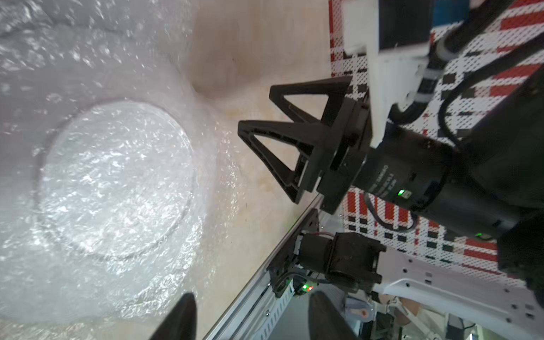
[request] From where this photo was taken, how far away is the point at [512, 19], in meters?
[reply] approx. 0.471 m
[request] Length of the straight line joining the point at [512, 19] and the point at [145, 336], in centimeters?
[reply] approx. 73.5 cm
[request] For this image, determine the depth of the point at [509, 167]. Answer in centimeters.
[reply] approx. 14.9 cm
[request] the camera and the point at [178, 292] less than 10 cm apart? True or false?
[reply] false
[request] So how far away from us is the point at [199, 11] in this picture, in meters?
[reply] approx. 0.250 m
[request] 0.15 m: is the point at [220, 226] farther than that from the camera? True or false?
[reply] true
